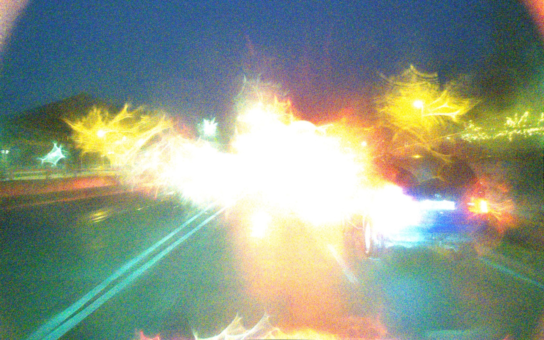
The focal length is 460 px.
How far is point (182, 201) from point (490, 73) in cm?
3770

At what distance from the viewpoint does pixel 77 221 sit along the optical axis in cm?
1207

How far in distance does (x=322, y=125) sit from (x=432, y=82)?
66914mm

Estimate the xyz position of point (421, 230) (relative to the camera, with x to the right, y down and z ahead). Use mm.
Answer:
(2129, 887, 6705)

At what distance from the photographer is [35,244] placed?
864 centimetres

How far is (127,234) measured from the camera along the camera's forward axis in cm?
991

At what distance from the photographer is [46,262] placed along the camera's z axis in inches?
278

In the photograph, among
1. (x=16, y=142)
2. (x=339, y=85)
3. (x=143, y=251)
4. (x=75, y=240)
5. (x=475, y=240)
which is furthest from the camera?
(x=339, y=85)

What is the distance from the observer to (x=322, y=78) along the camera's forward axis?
7222 cm

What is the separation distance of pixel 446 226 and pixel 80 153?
2390 inches

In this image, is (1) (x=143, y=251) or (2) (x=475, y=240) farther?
(1) (x=143, y=251)

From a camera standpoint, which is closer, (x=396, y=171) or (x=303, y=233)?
(x=396, y=171)

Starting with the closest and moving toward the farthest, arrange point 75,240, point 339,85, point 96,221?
point 75,240 → point 96,221 → point 339,85

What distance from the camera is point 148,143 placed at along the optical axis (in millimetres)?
41744

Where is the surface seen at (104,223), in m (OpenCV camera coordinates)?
(-4.37, 1.38, 11.64)

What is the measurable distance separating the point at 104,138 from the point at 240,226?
2522 inches

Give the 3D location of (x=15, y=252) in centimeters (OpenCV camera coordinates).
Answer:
(-445, 138, 781)

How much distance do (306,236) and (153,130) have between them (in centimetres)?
2770

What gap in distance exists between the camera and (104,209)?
14668mm

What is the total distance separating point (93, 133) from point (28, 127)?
50.8 feet

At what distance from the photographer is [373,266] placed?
7.34m

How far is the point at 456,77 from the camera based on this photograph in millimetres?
6732

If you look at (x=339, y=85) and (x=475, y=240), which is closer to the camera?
(x=475, y=240)
